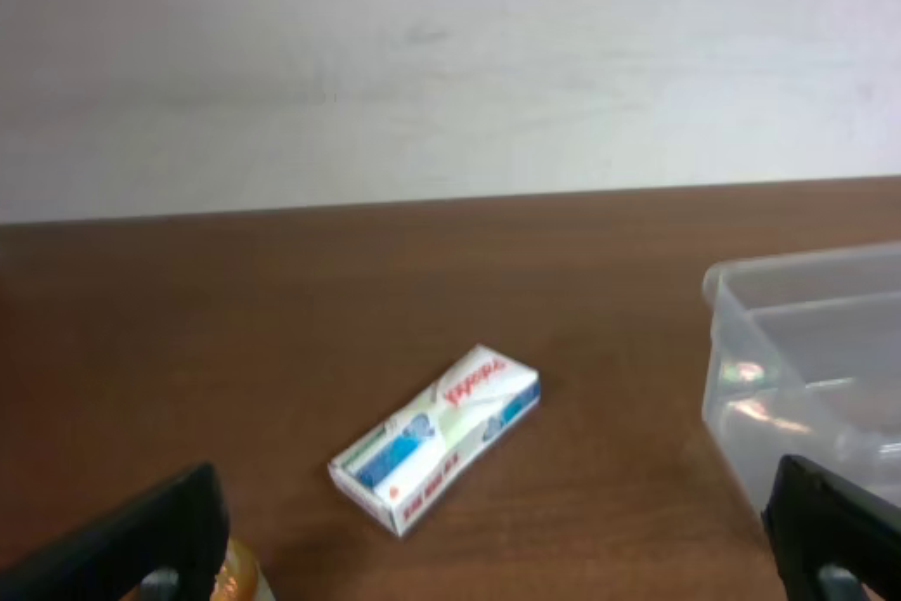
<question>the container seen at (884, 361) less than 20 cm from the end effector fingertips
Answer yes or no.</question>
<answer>no</answer>
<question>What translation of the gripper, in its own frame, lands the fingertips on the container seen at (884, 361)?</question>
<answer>right by 24.6 cm / down by 12.6 cm / forward by 23.3 cm</answer>
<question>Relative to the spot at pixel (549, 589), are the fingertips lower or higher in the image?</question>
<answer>higher</answer>
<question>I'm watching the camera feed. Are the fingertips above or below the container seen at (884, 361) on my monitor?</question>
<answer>below</answer>
